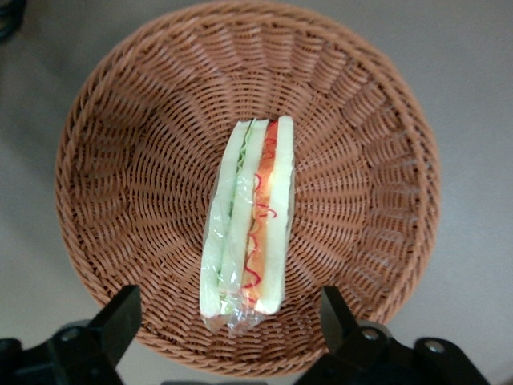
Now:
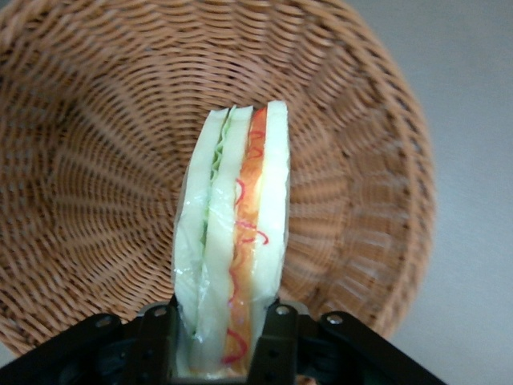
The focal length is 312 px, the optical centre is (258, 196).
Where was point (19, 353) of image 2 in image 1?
[103, 303]
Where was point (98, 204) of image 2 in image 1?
[166, 193]
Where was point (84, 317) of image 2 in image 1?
[147, 282]
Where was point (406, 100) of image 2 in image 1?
[422, 129]
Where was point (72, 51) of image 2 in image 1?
[161, 73]
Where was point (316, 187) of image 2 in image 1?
[343, 190]
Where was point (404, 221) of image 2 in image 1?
[413, 223]
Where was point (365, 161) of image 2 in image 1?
[385, 173]
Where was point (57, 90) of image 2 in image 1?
[144, 101]
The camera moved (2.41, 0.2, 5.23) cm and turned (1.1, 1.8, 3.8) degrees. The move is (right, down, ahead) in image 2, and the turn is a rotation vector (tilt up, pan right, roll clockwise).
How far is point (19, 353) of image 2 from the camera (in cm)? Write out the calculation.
Same point in image 1: (103, 303)
Lens distortion: small
Corrected for the turn = (103, 303) rotated by (-1.1, -1.8, -3.8) degrees = (97, 322)
Parallax in x = 97 − 19 = 78 px
Pixels from centre = 97 − 258 = -161 px
Depth = (focal length × move right − pixels from centre × move ahead) ÷ parallax = (312 × 2.41 − (-161) × 5.23) ÷ 78 = (751.92 − (-842.03)) ÷ 78 = 1593.95 ÷ 78 = 20.4 cm
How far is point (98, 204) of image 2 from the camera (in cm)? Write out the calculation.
Same point in image 1: (166, 193)
Lens distortion: small
Corrected for the turn = (166, 193) rotated by (-1.1, -1.8, -3.8) degrees = (155, 205)
Parallax in x = 155 − 98 = 57 px
Pixels from centre = 155 − 258 = -103 px
Depth = (focal length × move right − pixels from centre × move ahead) ÷ parallax = (312 × 2.41 − (-103) × 5.23) ÷ 57 = (751.92 − (-538.69)) ÷ 57 = 1290.61 ÷ 57 = 22.6 cm
